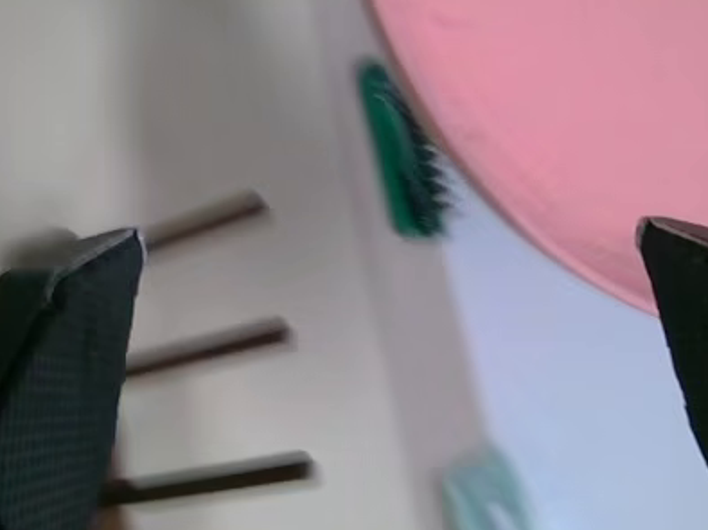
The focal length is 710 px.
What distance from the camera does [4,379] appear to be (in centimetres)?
6.2

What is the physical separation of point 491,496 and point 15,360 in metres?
0.574

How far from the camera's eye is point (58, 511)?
0.071 metres

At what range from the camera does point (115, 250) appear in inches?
3.56

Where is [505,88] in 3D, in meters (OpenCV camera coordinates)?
(0.037, -0.043, 0.173)

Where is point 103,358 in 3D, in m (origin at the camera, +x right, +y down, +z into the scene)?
(-0.030, 0.011, 0.084)

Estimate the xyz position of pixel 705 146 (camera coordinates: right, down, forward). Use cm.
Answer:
(9.1, -3.1, 18.6)

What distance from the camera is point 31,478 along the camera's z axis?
0.065 meters

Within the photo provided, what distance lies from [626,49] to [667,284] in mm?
117

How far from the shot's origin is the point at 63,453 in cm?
7.2

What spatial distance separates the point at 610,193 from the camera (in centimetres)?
17.5

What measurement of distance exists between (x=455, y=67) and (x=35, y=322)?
12.3 centimetres

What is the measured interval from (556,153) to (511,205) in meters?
0.024

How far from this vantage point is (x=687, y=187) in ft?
0.587

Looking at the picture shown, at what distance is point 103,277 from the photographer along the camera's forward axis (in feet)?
0.275

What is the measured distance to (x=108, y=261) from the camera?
0.086m

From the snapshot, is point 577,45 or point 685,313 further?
point 577,45

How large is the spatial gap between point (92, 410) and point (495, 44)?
13.8 centimetres

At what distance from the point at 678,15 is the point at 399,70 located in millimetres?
98

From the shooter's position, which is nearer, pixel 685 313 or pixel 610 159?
pixel 685 313
